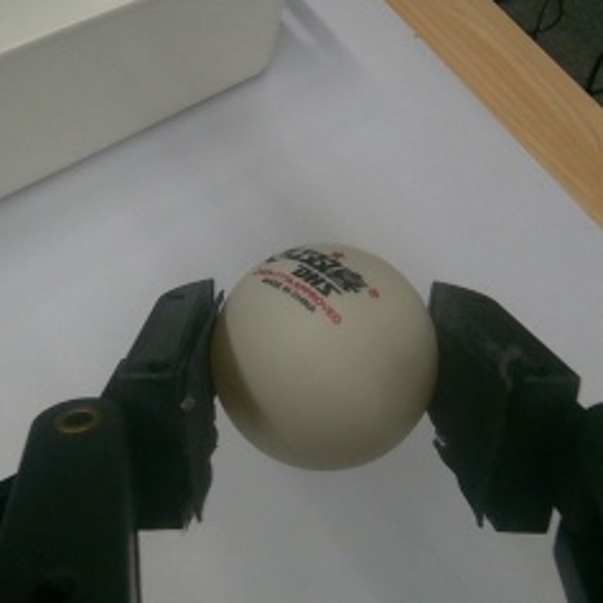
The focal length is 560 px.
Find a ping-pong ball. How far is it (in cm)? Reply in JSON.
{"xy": [324, 332], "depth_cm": 8.4}
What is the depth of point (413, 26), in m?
0.389
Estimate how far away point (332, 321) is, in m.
0.085
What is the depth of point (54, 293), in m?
0.278
